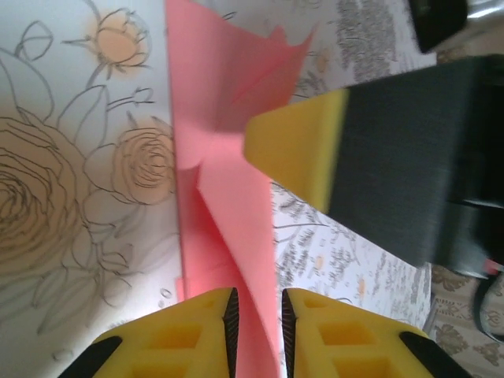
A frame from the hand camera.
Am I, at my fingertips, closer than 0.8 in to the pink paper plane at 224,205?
no
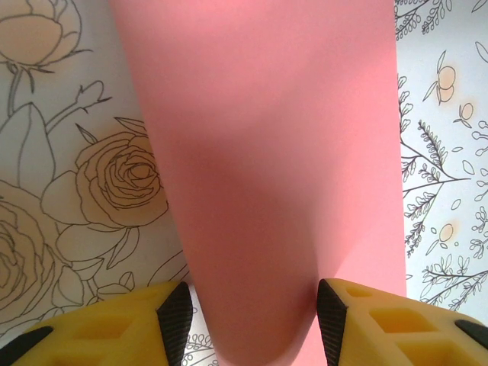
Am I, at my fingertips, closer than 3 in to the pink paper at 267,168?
yes
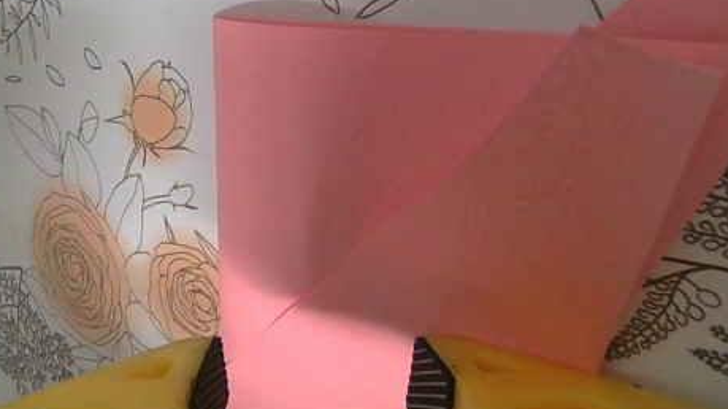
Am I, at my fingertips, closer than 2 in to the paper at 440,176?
yes
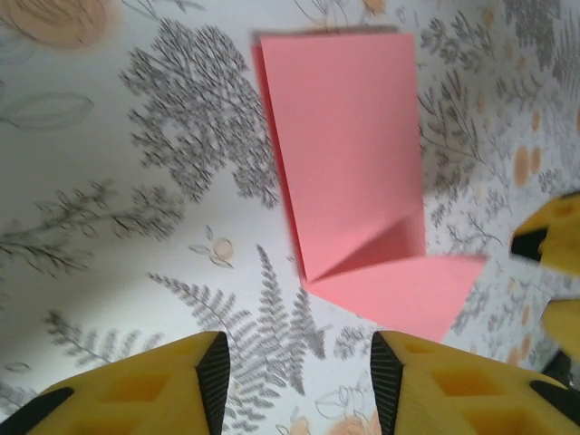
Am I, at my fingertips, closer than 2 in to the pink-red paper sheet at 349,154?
no
